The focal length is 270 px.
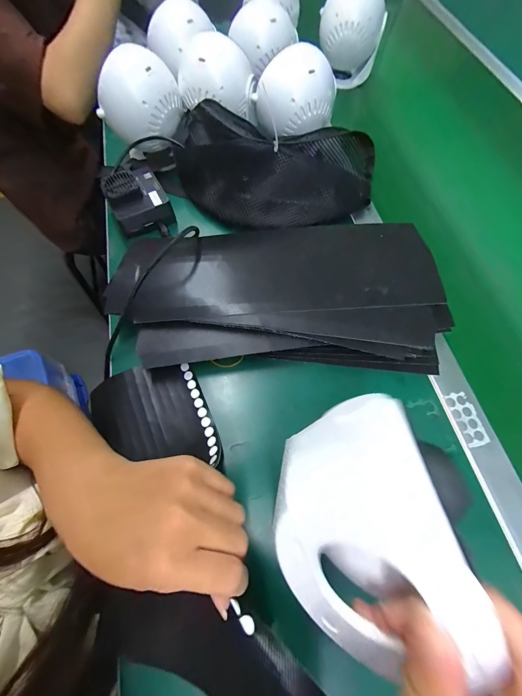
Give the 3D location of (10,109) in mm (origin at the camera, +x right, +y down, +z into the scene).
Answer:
(-458, -435, 495)

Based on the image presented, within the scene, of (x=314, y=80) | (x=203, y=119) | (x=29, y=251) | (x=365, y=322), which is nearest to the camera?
(x=365, y=322)

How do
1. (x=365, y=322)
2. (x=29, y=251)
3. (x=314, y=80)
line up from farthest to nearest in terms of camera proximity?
(x=29, y=251)
(x=314, y=80)
(x=365, y=322)

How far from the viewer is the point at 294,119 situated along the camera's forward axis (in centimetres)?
36.4

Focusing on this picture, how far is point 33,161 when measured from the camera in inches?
23.09

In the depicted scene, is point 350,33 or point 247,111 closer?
point 247,111

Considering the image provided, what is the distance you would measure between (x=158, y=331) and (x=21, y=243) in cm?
123.7

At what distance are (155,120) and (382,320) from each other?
38.9 centimetres

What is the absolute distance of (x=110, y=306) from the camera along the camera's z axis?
28.7 centimetres

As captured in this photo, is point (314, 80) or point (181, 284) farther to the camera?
point (314, 80)

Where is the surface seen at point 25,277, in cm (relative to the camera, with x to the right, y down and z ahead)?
(-99.1, -29.5, 113.9)

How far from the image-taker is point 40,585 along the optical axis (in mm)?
183

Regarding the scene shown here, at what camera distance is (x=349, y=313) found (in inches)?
11.20

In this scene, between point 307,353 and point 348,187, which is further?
point 348,187

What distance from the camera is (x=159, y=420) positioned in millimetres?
285

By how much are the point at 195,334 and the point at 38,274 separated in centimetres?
125.3

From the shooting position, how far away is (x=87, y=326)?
4.050 ft

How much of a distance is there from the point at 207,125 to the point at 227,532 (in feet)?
1.573

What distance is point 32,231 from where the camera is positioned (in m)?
1.082

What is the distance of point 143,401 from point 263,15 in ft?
1.922

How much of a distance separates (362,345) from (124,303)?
253mm

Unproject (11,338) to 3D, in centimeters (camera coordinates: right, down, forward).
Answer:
(-106.6, -4.1, 116.0)

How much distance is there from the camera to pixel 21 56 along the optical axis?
45.6 cm
